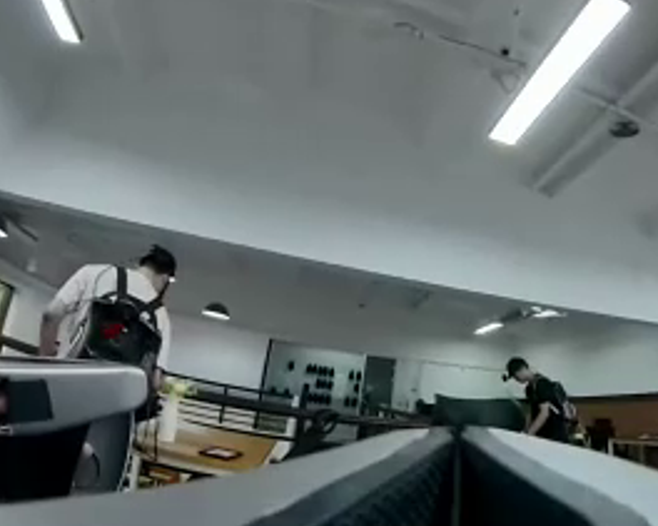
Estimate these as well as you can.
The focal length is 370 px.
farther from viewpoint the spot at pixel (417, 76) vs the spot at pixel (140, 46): the spot at pixel (140, 46)
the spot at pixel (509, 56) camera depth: 8 feet
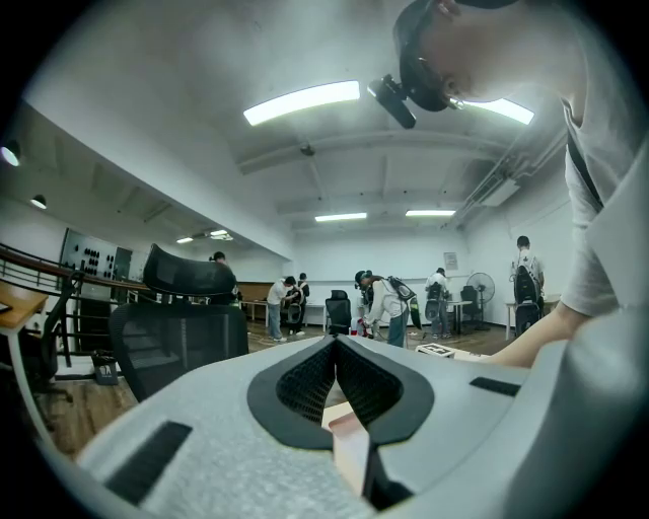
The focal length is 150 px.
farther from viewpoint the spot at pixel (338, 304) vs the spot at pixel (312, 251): the spot at pixel (312, 251)
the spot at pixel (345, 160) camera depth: 9 feet
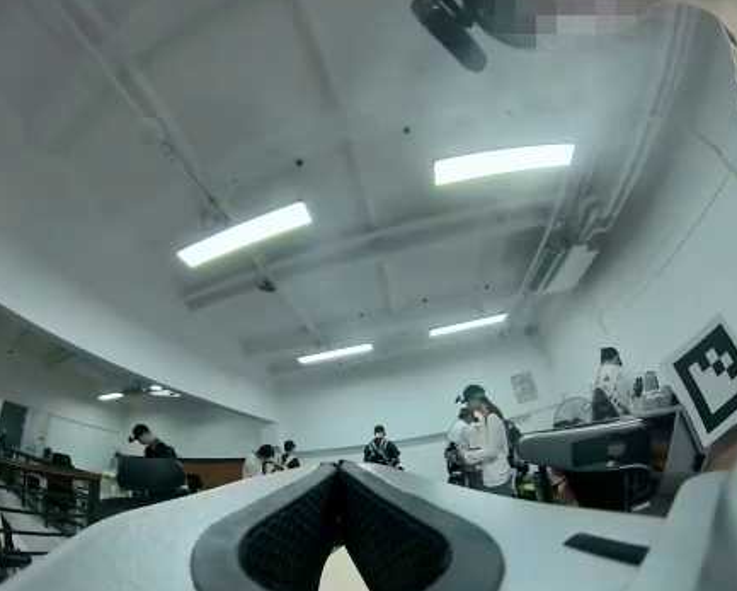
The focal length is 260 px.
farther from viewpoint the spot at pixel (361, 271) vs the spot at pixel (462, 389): the spot at pixel (462, 389)
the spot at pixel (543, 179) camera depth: 9 feet
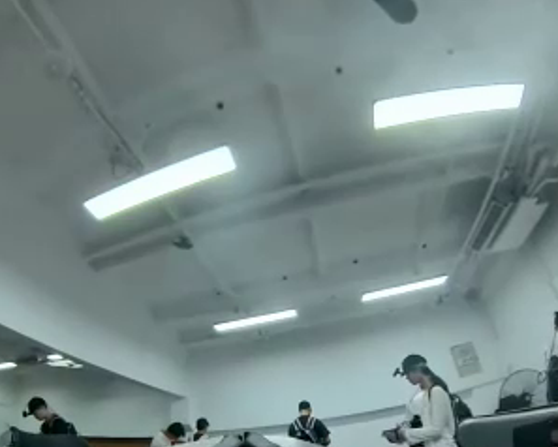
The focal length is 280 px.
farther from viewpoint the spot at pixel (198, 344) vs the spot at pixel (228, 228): the spot at pixel (198, 344)
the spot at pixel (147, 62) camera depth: 7 feet
